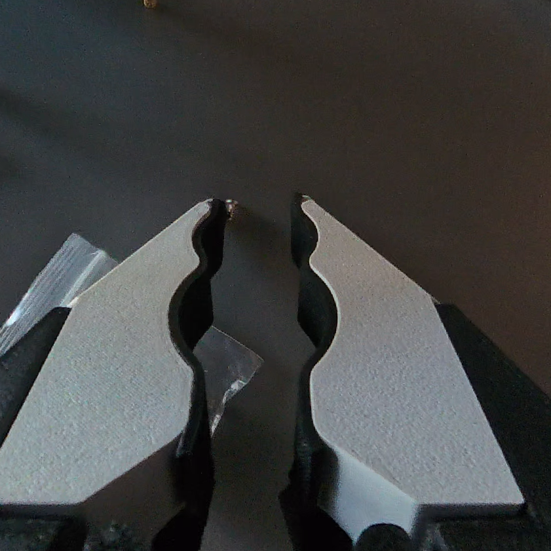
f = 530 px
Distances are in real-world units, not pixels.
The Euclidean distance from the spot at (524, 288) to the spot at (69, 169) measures 14.1 centimetres.
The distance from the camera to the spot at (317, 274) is 10.3 centimetres.
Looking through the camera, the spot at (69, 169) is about 15.2 centimetres away.
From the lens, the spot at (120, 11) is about 16.6 centimetres away.
